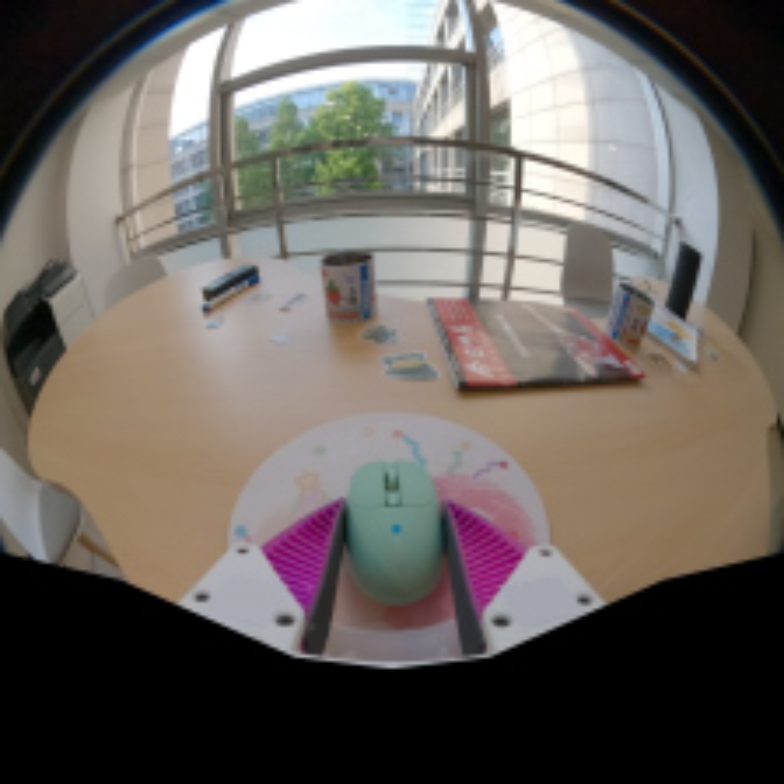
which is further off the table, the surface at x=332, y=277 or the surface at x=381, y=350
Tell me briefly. The surface at x=332, y=277 is higher.
